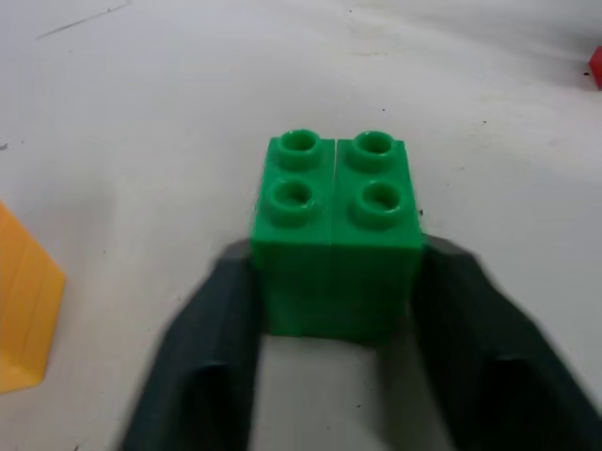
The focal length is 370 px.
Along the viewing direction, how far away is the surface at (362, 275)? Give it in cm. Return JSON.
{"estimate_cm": 7.7}
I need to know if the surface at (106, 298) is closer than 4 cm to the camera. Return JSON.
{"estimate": false}
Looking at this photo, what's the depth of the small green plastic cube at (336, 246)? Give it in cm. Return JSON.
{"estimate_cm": 7.2}
